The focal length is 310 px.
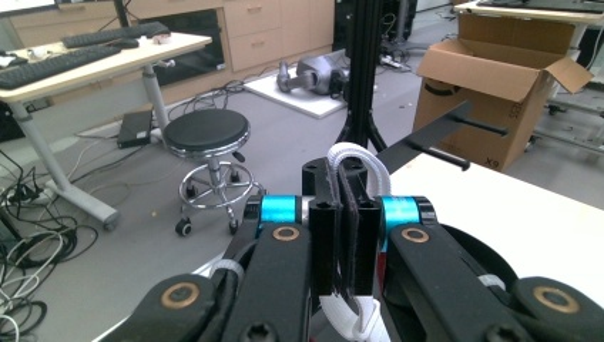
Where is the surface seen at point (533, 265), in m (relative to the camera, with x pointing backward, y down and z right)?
(-0.364, 0.113, 0.275)

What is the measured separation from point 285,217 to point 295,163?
161.4 cm

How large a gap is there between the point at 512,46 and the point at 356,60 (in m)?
0.950

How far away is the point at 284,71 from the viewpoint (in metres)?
2.483

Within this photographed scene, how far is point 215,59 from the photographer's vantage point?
2.556m

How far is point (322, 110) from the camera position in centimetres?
215.6

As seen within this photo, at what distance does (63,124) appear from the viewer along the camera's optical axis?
137.1 centimetres

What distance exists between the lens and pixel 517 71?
50.54 inches

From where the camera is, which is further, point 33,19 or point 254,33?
point 254,33

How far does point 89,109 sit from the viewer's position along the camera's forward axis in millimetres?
1445

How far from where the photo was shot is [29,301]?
41.36 inches

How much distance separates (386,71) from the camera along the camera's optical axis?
2916 mm

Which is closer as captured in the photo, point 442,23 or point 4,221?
point 4,221

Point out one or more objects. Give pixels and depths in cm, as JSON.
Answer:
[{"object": "cardboard box", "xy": [499, 79], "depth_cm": 132.8}]

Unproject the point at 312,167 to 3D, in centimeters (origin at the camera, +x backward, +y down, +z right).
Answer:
(-11.3, -0.1, 0.4)

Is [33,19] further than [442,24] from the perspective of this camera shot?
No

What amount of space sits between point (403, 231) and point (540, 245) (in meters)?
0.432

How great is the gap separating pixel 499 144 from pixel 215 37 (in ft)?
6.998
